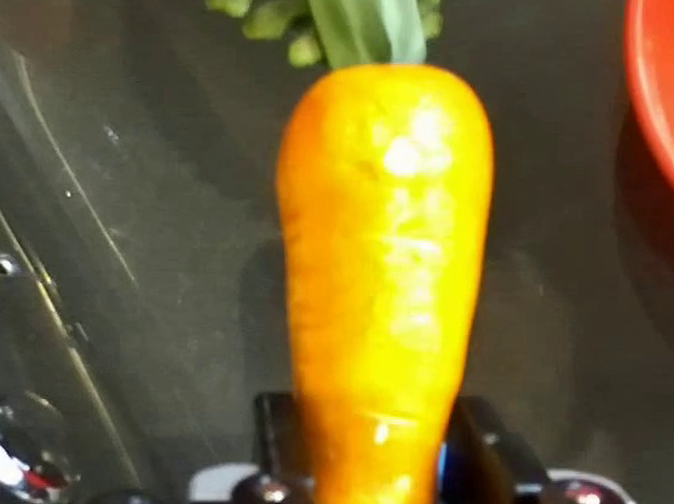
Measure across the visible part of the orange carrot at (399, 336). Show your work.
Actual size ≈ 3.3 cm
Endpoints: (289, 323), (466, 345)
Size in the image = √((466 - 289)² + (345 - 323)²) = 178 px
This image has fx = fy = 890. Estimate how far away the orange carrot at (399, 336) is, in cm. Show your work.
Distance from the camera = focal length · actual size / size in the image = 890 · 3.3 / 178 = 16.5 cm
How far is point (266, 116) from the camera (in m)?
0.295
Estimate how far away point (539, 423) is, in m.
0.259
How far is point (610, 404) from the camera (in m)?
0.251
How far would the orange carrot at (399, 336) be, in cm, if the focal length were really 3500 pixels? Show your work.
Distance from the camera = focal length · actual size / size in the image = 3500 · 3.3 / 178 = 64.9 cm
